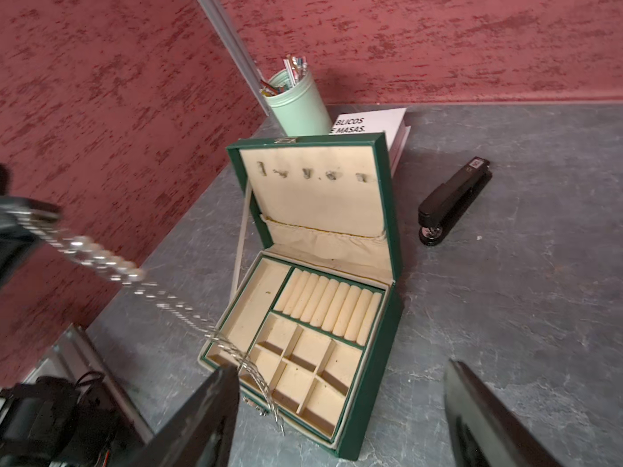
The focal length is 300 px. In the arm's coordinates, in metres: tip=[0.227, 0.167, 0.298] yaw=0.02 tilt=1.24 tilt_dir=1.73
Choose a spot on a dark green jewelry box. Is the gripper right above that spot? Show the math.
Dark green jewelry box: at (371, 365)
Where the gripper would land: (448, 466)
Gap right in the image ≈ -0.058 m
Gap up in the image ≈ 0.081 m
Image right, in the arm's axes = (cos(yaw), sin(yaw)) = (cos(0.02), sin(0.02)) = (1.000, 0.020)
Image up, in the arm's axes = (-sin(yaw), cos(yaw)) = (-0.020, 1.000)
Move = gap right × image right + gap up × image up = -0.058 × (1.000, 0.020) + 0.081 × (-0.020, 1.000) = (-0.060, 0.080) m
New position = tip + move = (0.227, 0.167) + (-0.060, 0.080) = (0.167, 0.247) m
Distance to move = √((-0.060)² + 0.080²) = 0.100 m
Lined up (within 0.02 m)? 0.100 ≥ 0.02, so no
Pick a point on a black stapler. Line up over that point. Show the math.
Black stapler: at (456, 199)
Where the gripper would land: (448, 466)
Gap right in the image ≈ 0.084 m
Gap up in the image ≈ 0.278 m
Image right, in the arm's axes = (cos(yaw), sin(yaw)) = (cos(0.02), sin(0.02)) = (1.000, 0.020)
Image up, in the arm's axes = (-sin(yaw), cos(yaw)) = (-0.020, 1.000)
Move = gap right × image right + gap up × image up = 0.084 × (1.000, 0.020) + 0.278 × (-0.020, 1.000) = (0.078, 0.280) m
New position = tip + move = (0.227, 0.167) + (0.078, 0.280) = (0.305, 0.447) m
Distance to move = √(0.078² + 0.280²) = 0.291 m
Lined up before the move (within 0.02 m)? 0.291 ≥ 0.02, so no
